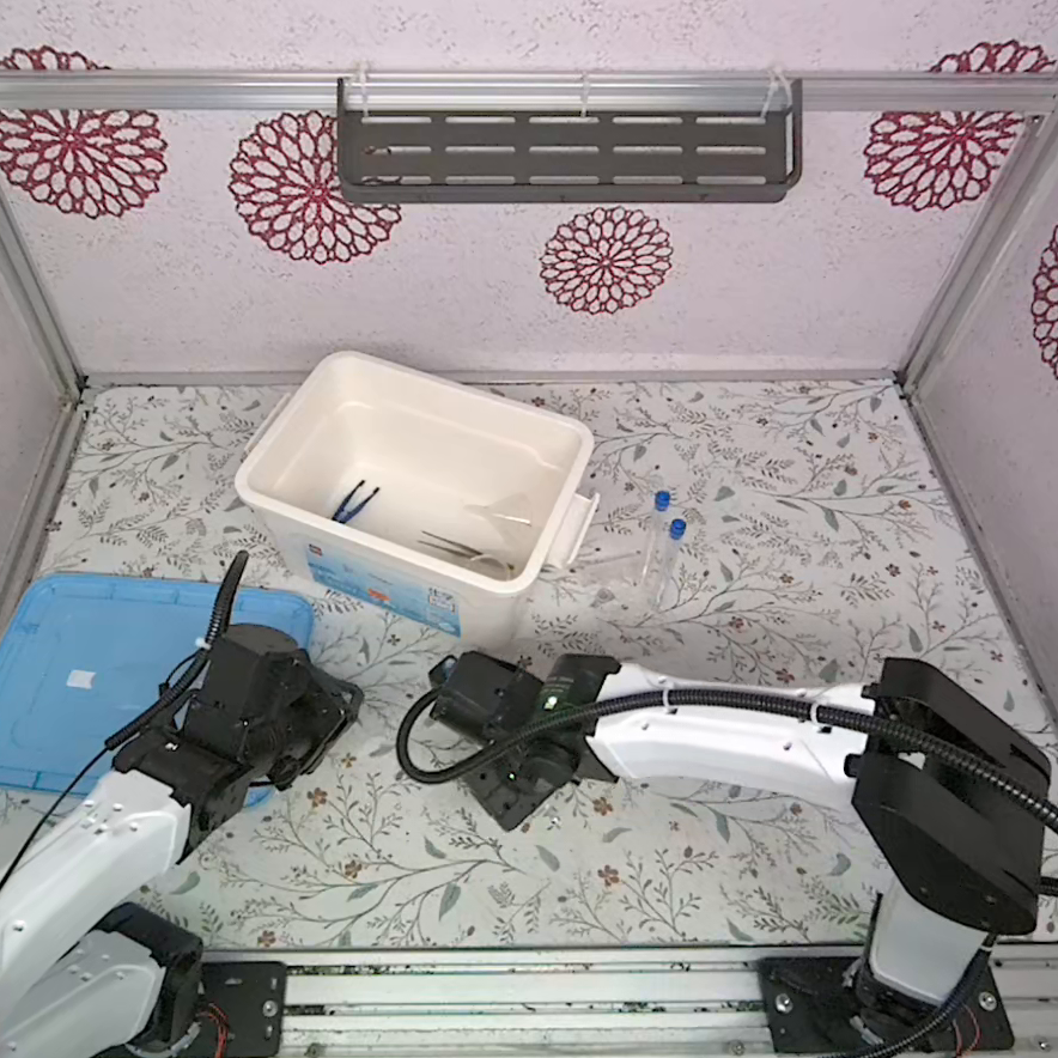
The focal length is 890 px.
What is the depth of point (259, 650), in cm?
66.9
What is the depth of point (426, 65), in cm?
94.2
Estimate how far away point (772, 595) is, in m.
1.023
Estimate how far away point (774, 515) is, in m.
1.098
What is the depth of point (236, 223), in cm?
109.2
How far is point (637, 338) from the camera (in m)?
1.248
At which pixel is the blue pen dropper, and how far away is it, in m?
(339, 515), 1.085 m
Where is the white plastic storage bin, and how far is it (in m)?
(379, 482), 1.118 m
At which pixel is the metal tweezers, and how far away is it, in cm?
(430, 539), 106.4 cm
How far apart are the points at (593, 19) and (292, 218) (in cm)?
41.5
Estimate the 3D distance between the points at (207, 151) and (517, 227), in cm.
37.7
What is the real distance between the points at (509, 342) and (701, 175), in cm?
37.4
